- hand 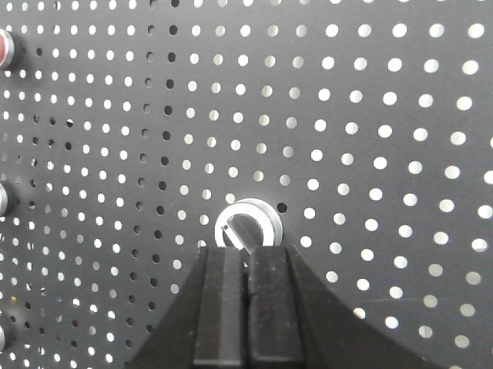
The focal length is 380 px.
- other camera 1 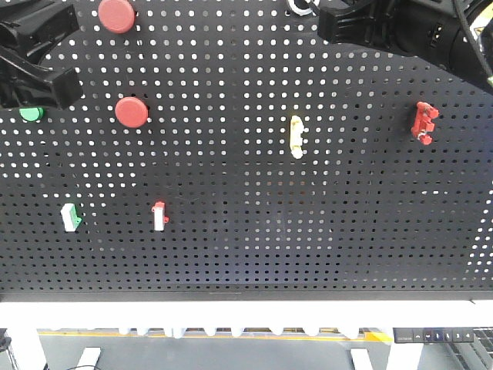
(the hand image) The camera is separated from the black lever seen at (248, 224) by 8.0 inches.
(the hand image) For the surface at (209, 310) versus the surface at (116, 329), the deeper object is the surface at (116, 329).
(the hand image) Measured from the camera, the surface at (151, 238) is 9.7 inches away.
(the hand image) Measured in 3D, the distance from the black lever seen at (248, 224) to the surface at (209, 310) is 4.7 inches.
